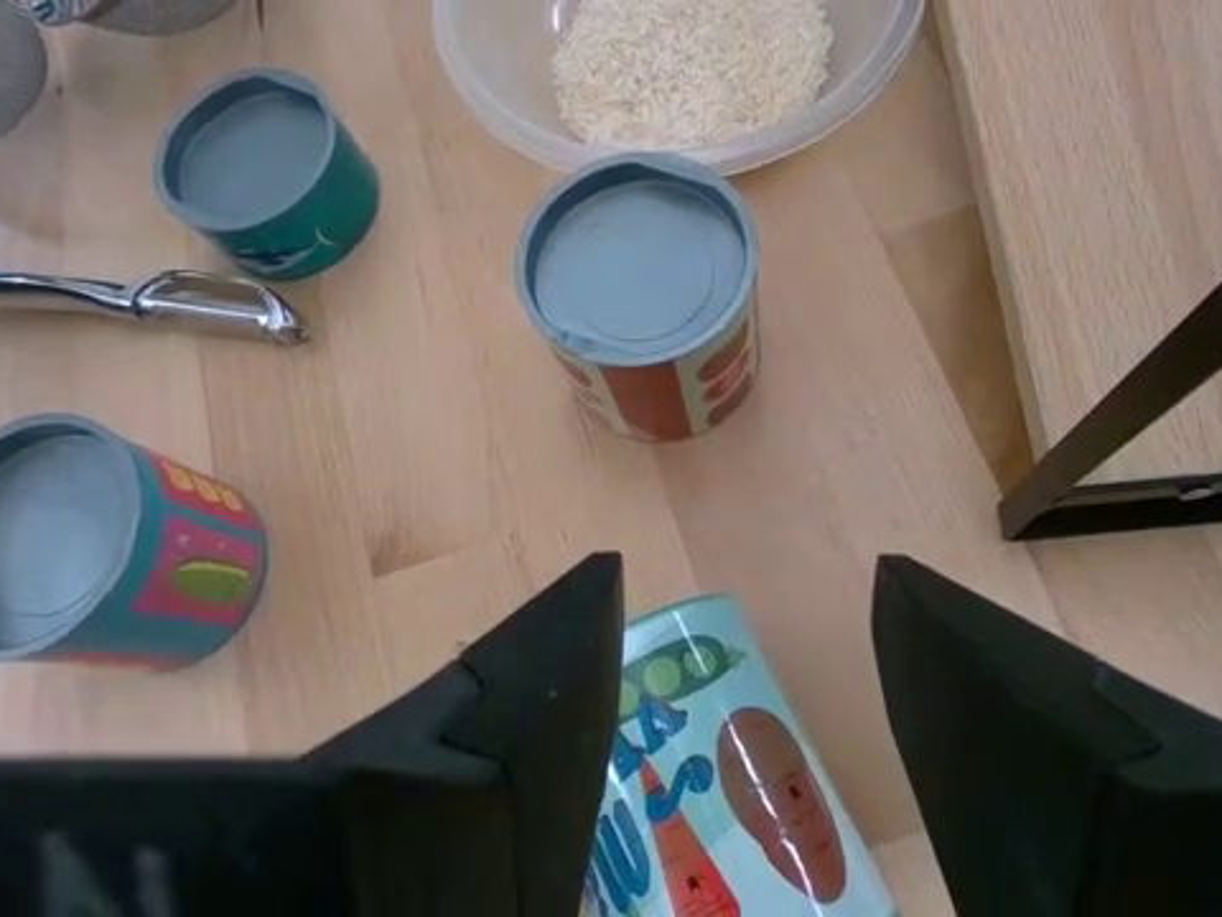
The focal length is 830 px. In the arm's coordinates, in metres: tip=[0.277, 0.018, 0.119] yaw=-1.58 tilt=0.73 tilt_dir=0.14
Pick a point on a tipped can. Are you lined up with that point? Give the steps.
Tipped can: at (716, 762)
Going straight down, the gripper lands at: (778, 672)
Error right in the image: about -0.014 m
Error up in the image: about -0.019 m
Image right, in the arm's axes = (cos(yaw), sin(yaw)) = (cos(-1.58), sin(-1.58)) = (-0.009, -1.000)
Image up, in the arm's axes = (-sin(yaw), cos(yaw)) = (1.000, -0.009)
Move = error right * image right + error up * image up = -0.014 * (-0.009, -1.000) + (-0.019) * (1.000, -0.009) = (-0.019, 0.014) m
Target = tip + move = (0.277, 0.018) + (-0.019, 0.014) = (0.258, 0.032) m
Length of the move = sqrt((-0.019)^2 + 0.014^2) = 0.024 m
Lined up (within 0.02 m)? 0.024 >= 0.02, so no
